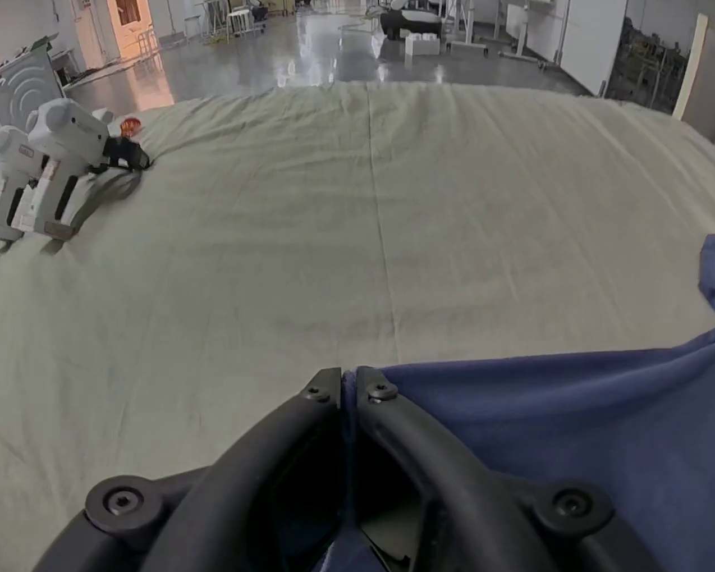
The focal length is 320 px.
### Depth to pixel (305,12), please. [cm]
442.8 cm

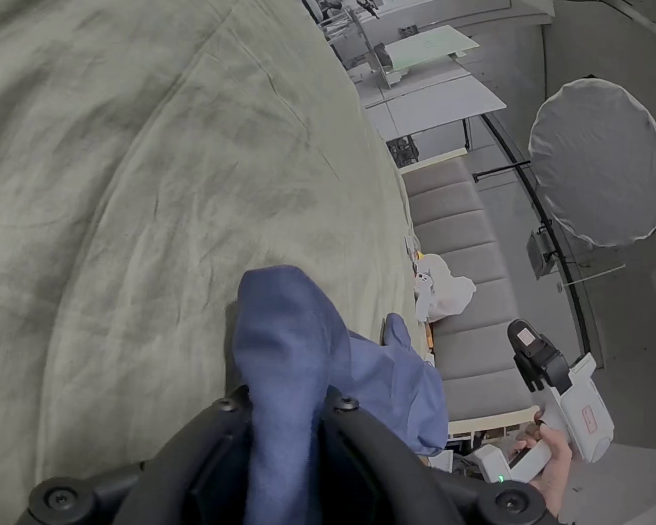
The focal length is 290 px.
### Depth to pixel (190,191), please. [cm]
10.5 cm

